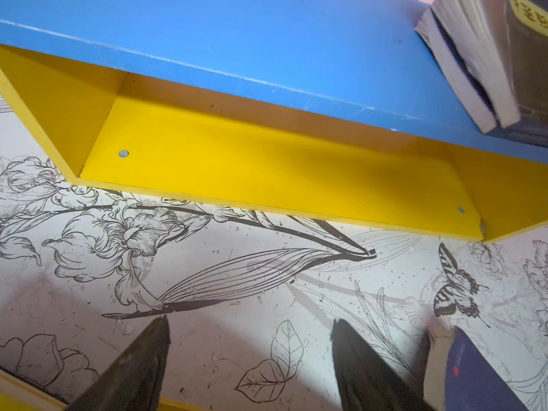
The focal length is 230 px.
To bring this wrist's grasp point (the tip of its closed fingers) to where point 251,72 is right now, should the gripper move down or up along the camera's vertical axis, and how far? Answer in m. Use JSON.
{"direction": "up", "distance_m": 0.121}

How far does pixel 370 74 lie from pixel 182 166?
0.621 feet

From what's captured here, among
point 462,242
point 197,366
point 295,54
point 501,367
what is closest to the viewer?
point 295,54

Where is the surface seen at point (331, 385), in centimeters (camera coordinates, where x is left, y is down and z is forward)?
(-4.7, 14.1, 20.3)

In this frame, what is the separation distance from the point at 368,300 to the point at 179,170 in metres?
0.234

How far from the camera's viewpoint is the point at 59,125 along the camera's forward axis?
169 millimetres

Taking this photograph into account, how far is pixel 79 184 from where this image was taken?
0.209 metres

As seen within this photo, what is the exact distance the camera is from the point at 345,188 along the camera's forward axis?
0.976ft

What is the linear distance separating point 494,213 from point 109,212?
0.459 meters

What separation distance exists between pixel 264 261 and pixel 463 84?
0.208 m

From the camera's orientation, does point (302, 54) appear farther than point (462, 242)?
No

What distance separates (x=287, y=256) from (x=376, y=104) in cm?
15.2

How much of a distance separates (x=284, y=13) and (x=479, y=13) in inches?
5.43

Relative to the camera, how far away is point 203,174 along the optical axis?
0.246 metres

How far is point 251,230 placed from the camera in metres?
0.246

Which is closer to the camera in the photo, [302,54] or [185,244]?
[302,54]

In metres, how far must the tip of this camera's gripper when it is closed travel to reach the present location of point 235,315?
0.119

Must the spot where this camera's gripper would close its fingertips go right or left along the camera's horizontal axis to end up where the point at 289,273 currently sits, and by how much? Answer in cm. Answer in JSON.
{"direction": "right", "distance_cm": 2.5}

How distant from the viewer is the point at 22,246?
0.174m

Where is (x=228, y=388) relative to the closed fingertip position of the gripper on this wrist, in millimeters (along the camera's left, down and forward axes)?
(25, 84, 85)

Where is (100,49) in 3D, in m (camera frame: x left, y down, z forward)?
(0.091, -0.076, 0.110)

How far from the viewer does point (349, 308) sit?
0.787ft

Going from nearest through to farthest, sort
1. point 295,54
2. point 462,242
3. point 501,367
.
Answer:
1. point 295,54
2. point 501,367
3. point 462,242

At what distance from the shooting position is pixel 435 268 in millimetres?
296

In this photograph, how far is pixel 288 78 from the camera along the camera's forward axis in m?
0.139

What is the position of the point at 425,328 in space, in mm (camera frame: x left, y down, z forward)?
(-152, 117, 255)

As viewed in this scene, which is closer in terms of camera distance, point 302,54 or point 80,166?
point 302,54
